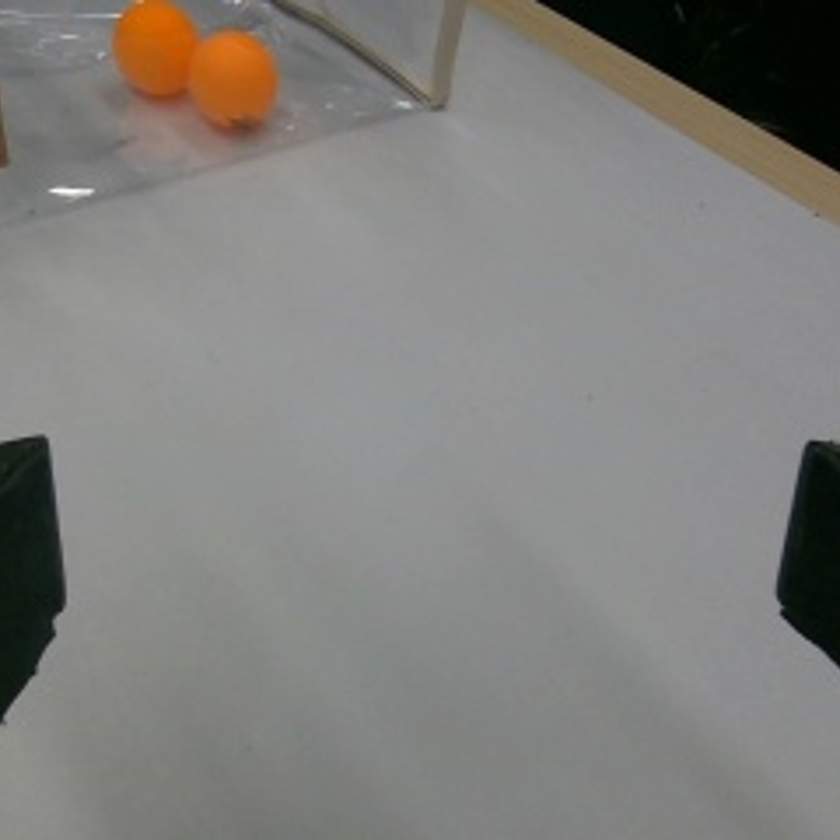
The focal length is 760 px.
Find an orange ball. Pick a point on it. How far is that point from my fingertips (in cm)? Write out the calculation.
Where the fingertips would meet: at (416, 463), depth ≈ 11.2 cm
Orange ball: at (236, 71), depth ≈ 32.8 cm
Ahead = object depth - fingertip depth = 32.8 - 11.2 = 21.6 cm
Right of the fingertips ≈ -6.1 cm
Down from the fingertips ≈ -15.7 cm
Distance = sqrt(ahead^2 + right^2 + down^2) = sqrt(21.6^2 + (-6.1)^2 + (-15.7)^2) = 27.4 cm
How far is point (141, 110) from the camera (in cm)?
35.8
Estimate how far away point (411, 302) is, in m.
0.292
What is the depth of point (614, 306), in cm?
30.5
